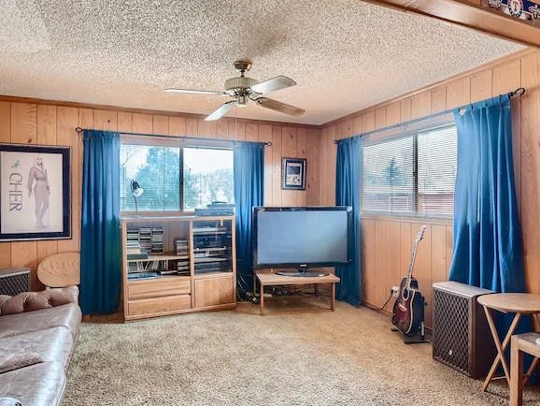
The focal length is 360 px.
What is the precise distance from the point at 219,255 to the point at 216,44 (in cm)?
271

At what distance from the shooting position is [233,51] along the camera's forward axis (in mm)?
2662

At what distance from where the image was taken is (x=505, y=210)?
270 centimetres

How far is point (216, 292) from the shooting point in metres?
4.37

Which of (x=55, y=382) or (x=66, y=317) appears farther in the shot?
(x=66, y=317)

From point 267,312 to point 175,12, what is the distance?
10.6 ft

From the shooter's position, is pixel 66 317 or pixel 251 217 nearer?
pixel 66 317

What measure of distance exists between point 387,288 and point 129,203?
10.7ft

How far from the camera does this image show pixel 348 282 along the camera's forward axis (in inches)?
185

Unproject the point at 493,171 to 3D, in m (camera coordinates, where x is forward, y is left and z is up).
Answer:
(2.76, -1.72, 0.24)

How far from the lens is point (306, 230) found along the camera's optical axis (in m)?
4.45

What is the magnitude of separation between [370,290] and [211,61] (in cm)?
317

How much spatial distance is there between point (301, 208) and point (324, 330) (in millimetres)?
1460

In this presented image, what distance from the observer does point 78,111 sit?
4203 mm

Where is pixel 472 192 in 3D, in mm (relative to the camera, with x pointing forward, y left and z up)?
(2957, -1661, 89)

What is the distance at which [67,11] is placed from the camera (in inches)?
81.7

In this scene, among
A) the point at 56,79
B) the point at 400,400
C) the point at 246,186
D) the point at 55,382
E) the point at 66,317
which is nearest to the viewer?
the point at 55,382

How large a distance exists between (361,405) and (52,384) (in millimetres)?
1790

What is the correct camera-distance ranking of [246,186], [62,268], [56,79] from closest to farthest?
[56,79] → [62,268] → [246,186]

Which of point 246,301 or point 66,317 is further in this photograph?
point 246,301

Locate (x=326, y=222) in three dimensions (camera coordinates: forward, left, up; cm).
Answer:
(447, -70, -24)

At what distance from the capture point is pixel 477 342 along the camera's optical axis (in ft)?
8.70

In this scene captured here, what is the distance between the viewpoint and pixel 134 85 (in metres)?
3.50
